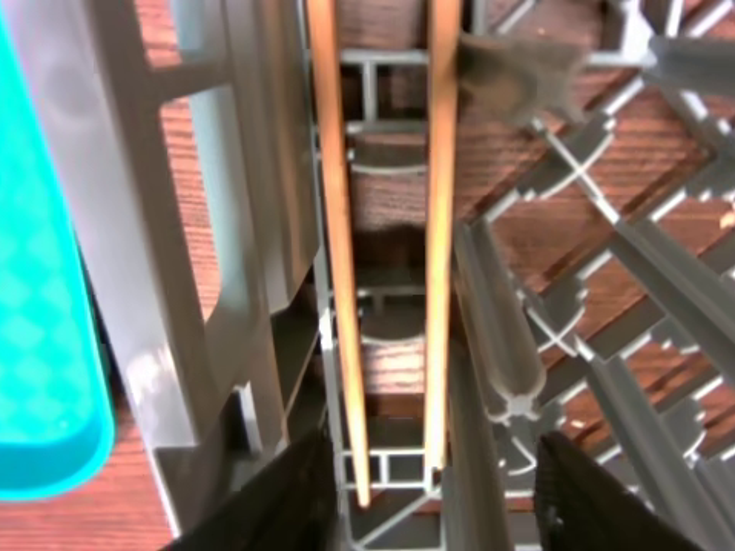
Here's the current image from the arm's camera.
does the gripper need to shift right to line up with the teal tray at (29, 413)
No.

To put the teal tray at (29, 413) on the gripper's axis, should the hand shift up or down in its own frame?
Down.

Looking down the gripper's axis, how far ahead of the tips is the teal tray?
8.4 centimetres.

